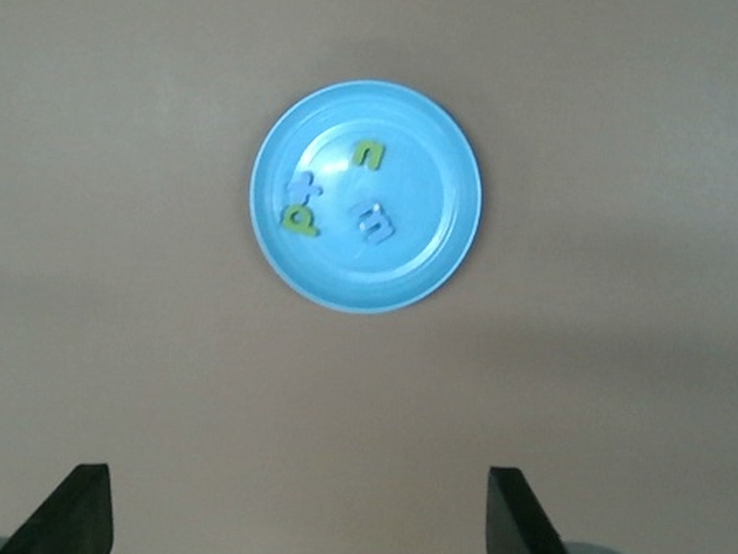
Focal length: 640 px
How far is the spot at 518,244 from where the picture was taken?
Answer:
Roughly 56.9 cm.
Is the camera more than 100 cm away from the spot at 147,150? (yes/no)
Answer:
No.
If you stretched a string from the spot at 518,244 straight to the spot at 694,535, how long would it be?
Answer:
Roughly 31.4 cm.
